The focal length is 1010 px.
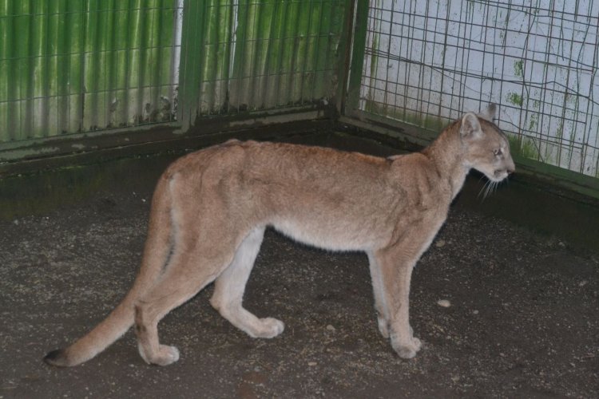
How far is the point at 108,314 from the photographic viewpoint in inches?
254

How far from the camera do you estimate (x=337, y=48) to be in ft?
29.9

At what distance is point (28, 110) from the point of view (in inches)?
298

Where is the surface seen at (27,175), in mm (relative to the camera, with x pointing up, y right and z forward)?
(179, -2062, 7691)

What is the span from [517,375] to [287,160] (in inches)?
74.2

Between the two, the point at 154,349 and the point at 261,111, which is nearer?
the point at 154,349

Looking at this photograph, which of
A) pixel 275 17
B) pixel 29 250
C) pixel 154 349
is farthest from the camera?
pixel 275 17

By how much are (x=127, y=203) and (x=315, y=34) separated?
89.2 inches

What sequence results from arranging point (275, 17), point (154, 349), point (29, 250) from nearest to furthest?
point (154, 349) → point (29, 250) → point (275, 17)

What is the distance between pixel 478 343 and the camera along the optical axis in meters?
6.44

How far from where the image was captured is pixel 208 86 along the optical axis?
8.44 meters

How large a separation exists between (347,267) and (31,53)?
2799 mm

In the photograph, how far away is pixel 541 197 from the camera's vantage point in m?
8.16

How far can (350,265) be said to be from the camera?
24.7 ft

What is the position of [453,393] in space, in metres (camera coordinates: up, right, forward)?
(-1.11, 0.88, 5.81)

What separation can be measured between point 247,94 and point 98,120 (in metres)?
1.37

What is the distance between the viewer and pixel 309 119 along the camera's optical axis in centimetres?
917

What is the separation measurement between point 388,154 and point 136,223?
2398 mm

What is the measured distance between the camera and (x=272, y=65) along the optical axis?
28.7 feet

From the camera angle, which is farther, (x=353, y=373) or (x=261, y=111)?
(x=261, y=111)

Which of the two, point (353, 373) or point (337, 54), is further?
point (337, 54)

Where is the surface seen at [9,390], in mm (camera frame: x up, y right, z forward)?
(-1030, -1560, 5465)

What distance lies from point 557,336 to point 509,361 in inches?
22.2
